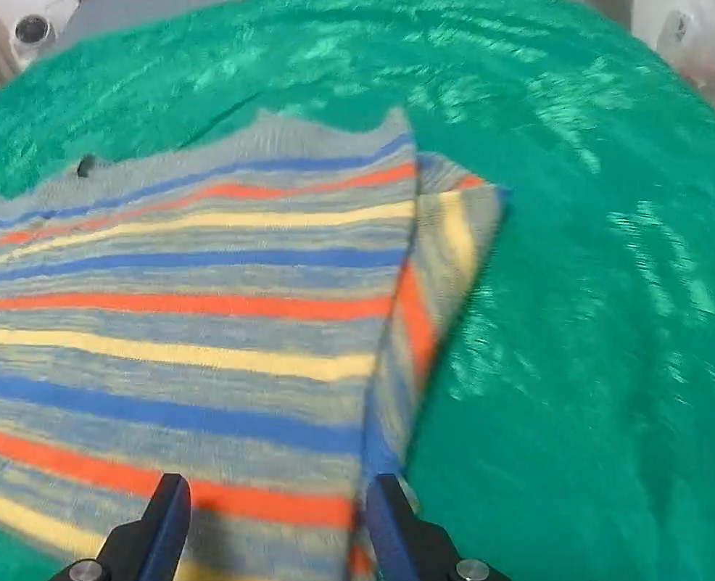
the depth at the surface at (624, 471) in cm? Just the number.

12.2

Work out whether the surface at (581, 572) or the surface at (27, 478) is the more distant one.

surface at (27, 478)

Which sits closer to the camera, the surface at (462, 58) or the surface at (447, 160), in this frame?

surface at (447, 160)

